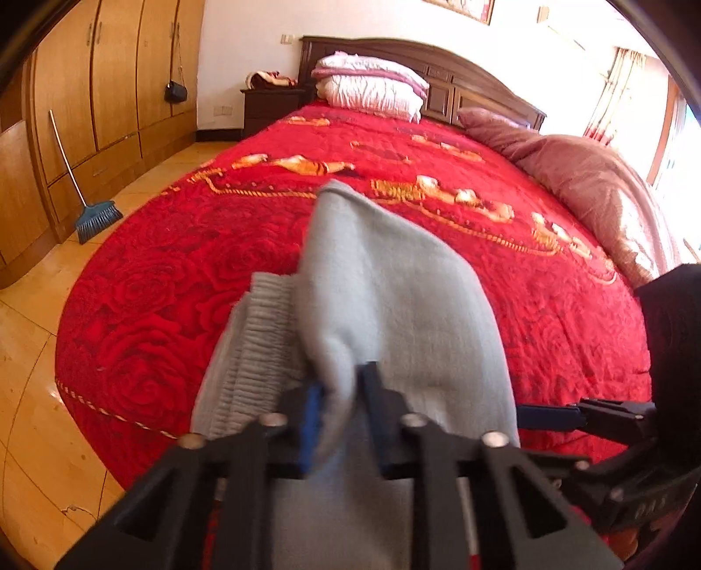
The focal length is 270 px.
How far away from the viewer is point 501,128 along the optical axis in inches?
43.02

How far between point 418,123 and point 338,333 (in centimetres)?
152.2

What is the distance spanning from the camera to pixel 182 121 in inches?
59.37

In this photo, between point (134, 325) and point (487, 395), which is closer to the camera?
point (487, 395)

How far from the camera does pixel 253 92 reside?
1.28 m

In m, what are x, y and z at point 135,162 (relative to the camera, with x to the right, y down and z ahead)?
(-1.313, -0.888, 1.194)

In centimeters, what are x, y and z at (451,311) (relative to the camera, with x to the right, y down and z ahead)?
(6.1, 0.6, 13.6)

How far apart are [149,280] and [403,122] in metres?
1.42

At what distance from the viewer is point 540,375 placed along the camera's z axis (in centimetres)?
16.9

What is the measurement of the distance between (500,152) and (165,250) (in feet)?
5.51

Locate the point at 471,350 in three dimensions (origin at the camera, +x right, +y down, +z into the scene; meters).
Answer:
(0.068, 0.026, 0.125)

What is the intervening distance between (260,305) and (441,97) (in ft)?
7.04

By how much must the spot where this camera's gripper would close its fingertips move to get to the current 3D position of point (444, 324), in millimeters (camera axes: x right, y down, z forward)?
(56, -22, 2)

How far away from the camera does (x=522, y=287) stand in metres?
0.24

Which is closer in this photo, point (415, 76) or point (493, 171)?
point (493, 171)

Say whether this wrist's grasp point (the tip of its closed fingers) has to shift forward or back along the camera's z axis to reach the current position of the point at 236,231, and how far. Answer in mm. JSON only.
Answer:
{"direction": "forward", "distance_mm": 99}

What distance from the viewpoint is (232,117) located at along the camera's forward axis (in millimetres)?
1743

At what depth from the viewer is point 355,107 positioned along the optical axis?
1.12 metres

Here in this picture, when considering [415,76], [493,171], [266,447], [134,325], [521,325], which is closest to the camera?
[266,447]

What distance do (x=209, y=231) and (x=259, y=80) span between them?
5.552 ft

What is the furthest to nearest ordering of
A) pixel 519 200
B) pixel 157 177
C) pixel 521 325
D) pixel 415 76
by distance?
pixel 157 177 > pixel 415 76 > pixel 519 200 > pixel 521 325

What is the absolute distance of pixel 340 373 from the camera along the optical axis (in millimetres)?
102

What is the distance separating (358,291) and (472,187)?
490 millimetres

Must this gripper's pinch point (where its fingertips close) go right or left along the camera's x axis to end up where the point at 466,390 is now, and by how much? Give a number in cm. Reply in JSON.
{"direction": "right", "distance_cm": 6.3}

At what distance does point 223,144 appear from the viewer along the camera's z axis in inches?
71.25

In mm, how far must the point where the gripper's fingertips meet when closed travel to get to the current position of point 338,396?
31
